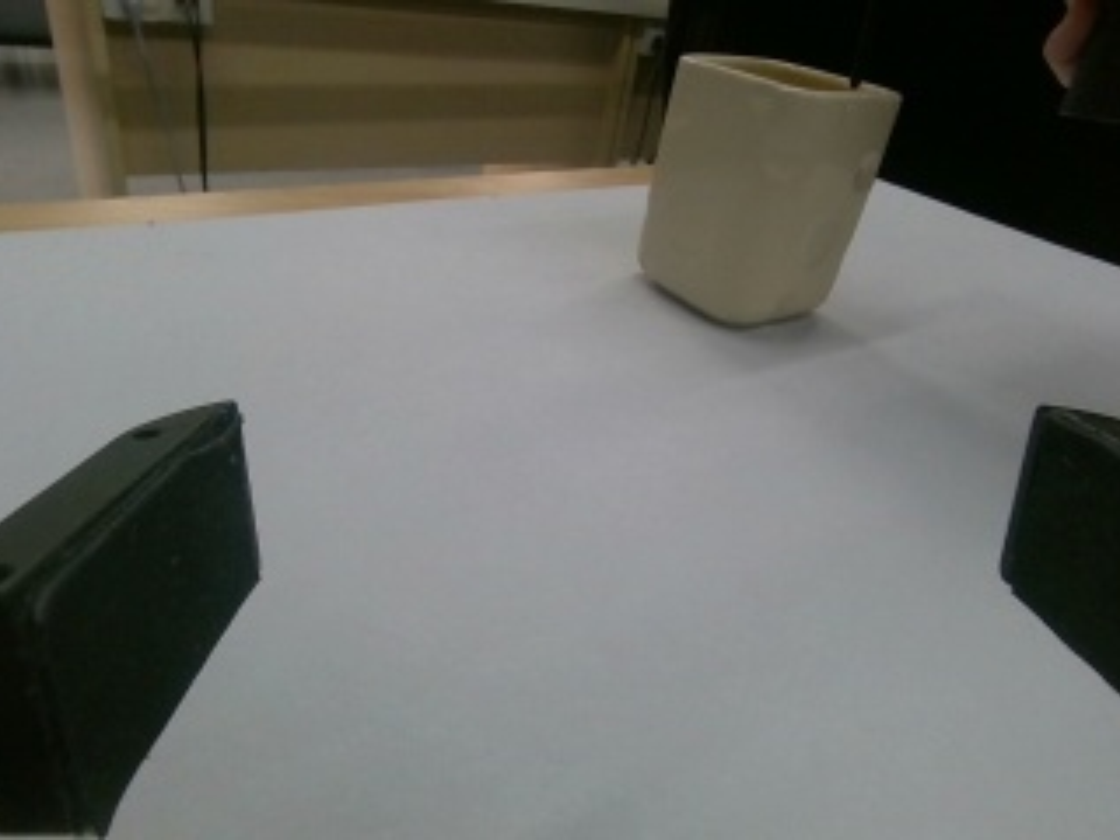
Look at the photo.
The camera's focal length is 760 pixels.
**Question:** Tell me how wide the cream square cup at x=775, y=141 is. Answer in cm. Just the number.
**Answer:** 9.7

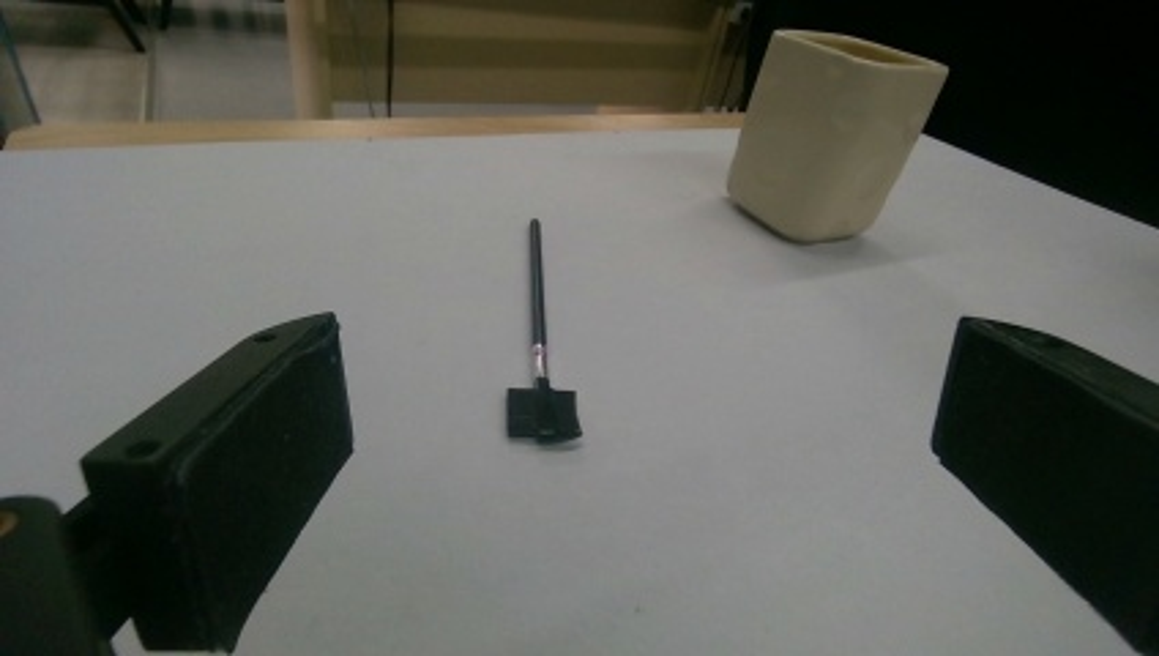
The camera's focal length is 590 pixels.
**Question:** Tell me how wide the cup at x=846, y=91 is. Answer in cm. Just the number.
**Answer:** 9.8

